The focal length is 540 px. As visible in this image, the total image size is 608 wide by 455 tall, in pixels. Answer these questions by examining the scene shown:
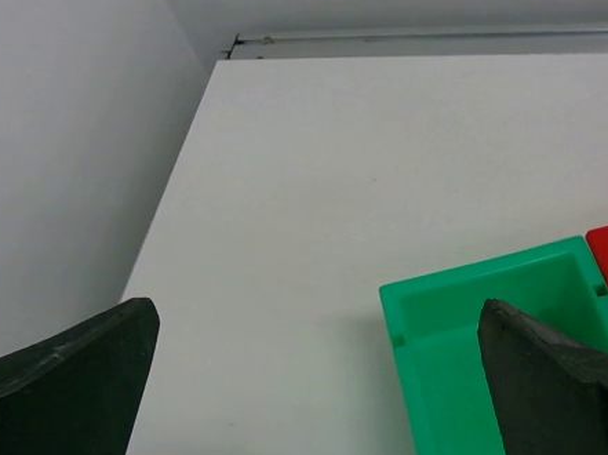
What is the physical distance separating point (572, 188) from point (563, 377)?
0.343 metres

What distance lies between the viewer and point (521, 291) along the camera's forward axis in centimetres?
32.2

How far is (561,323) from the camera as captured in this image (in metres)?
0.337

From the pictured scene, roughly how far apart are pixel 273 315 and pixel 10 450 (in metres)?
0.327

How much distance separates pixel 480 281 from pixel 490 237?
94 millimetres

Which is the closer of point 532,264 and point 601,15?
point 532,264

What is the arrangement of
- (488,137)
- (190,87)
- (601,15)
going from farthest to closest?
(190,87), (601,15), (488,137)

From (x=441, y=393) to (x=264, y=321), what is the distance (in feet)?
0.466

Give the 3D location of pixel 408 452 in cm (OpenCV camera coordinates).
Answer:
(6.6, 14.3, 33.1)

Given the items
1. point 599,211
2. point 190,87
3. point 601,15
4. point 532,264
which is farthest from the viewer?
point 190,87

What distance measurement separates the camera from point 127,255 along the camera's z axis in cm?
58.6

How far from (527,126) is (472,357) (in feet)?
0.660

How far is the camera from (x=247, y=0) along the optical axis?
1.939 ft

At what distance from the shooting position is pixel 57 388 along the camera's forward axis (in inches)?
3.91

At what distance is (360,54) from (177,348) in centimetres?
34.0

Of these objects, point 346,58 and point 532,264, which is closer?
point 532,264

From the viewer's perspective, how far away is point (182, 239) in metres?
0.473

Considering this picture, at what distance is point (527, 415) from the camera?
4.28 inches

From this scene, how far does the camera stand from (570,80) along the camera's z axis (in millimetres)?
443

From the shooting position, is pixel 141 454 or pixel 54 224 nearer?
pixel 141 454

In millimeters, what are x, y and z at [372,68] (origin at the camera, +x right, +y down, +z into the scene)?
(66, -151, 516)

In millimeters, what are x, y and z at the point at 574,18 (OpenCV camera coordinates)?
(258, -200, 504)

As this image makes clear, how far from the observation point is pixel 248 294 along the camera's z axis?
1.396 ft
